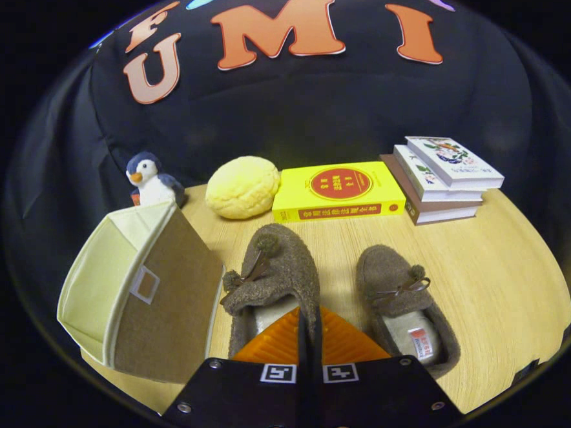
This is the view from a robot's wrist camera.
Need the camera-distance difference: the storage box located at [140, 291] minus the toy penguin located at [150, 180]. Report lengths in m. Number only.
-0.319
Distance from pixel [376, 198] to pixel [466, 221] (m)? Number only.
0.208
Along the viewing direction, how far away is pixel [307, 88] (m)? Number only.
0.504
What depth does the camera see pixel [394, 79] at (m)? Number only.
0.432
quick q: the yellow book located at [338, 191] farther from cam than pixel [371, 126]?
No.
